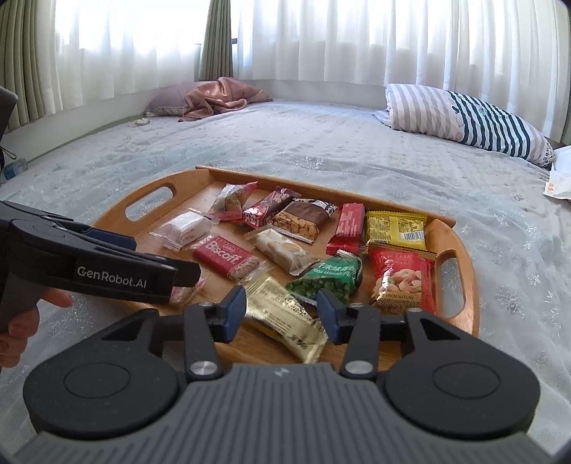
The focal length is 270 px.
Q: closest to cam between the gold packet near (286, 318) and the green pea bag near (328, 280)?
(a) the gold packet
(b) the green pea bag
A: a
Q: Tell me the distance between the camera and point (55, 196).
(a) 19.4 cm
(b) 5.2 cm
(c) 10.0 cm
(d) 37.4 cm
A: d
Q: What's the range from the camera to the red nut bag near (403, 282)?
(a) 17.1 cm
(b) 36.2 cm
A: a
Q: What is the distance between the camera and the yellow bar near (396, 228)?
(a) 26.5 cm
(b) 54.0 cm
A: a
